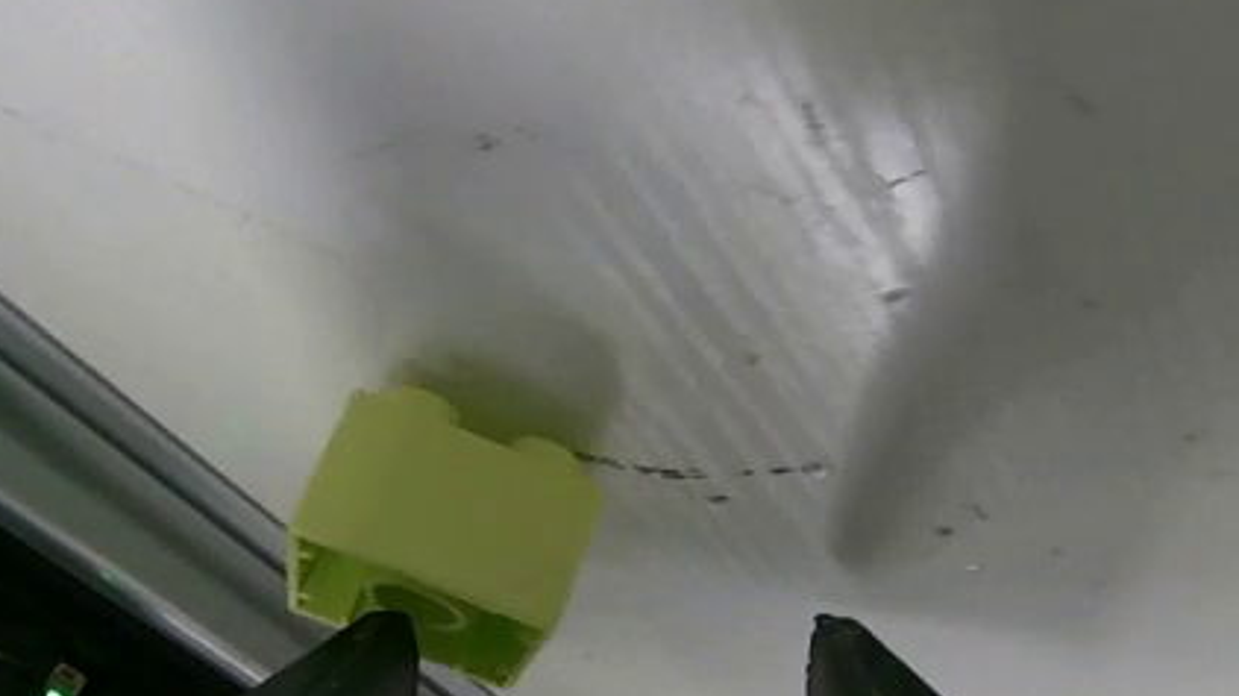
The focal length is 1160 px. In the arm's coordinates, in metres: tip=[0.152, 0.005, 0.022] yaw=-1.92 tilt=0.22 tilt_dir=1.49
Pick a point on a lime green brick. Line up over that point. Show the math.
Lime green brick: pixel (433, 521)
Spot straight below the gripper: (621, 531)
Offset right in the picture: about -0.016 m
Offset up in the picture: about 0.025 m
Picture right, in the arm's axes = (cos(yaw), sin(yaw)) = (cos(-1.92), sin(-1.92)) = (-0.342, -0.940)
Picture up, in the arm's axes = (-sin(yaw), cos(yaw)) = (0.940, -0.342)
Move = offset right * picture right + offset up * picture up = -0.016 * (-0.342, -0.940) + 0.025 * (0.940, -0.342) = (0.029, 0.006) m
New position = tip + move = (0.152, 0.005) + (0.029, 0.006) = (0.181, 0.011) m
Length of the move = sqrt(0.029^2 + 0.006^2) = 0.030 m
Lined up before moving (within 0.02 m)? 0.030 >= 0.02, so no
